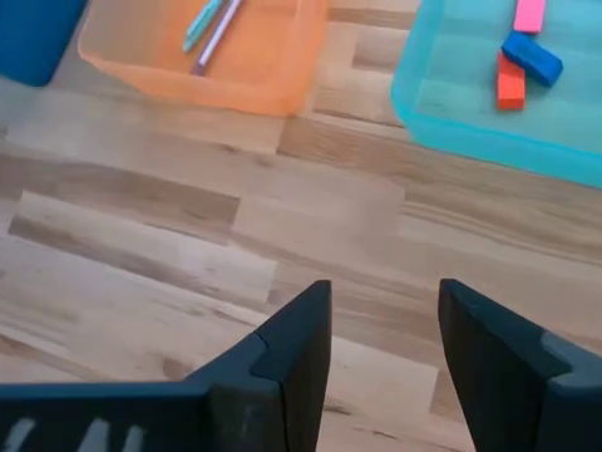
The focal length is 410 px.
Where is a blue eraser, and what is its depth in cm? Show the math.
Location: (542, 67)
Endpoints: (507, 39), (557, 77)
Apparent span = √((557 − 507)² + (77 − 39)²) = 63 px
Actual span ≈ 4.9 cm
Distance from the camera = focal length × actual span / apparent span = 410 × 4.9 / 63 = 31.9 cm
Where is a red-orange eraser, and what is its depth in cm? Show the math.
Location: (509, 70)
Endpoints: (511, 62), (511, 109)
Apparent span = 109 − 62 = 47 px
Actual span ≈ 3.9 cm
Distance from the camera = focal length × actual span / apparent span = 410 × 3.9 / 47 = 34.0 cm
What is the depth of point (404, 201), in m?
0.327
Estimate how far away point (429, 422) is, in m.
0.291
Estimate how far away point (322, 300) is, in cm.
9.2
